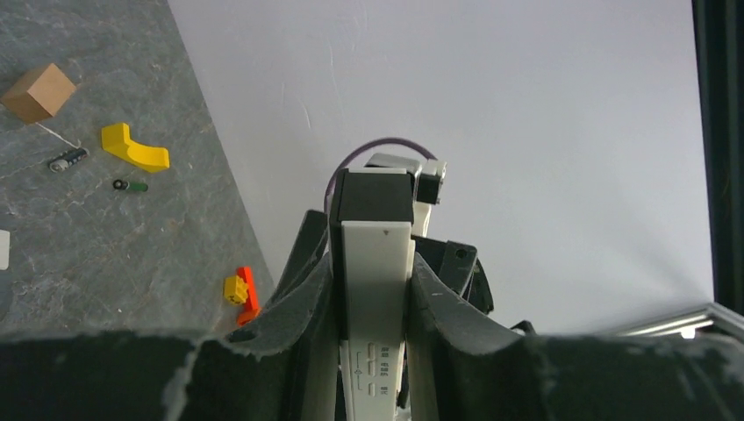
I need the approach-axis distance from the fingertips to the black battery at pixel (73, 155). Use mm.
176 millimeters
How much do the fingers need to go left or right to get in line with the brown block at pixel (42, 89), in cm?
27.0 centimeters to the left
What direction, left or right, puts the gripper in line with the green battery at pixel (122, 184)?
left
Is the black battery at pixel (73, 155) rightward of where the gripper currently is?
no
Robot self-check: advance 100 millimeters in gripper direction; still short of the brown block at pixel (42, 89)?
yes
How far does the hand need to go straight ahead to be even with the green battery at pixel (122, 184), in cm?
19.4 centimeters
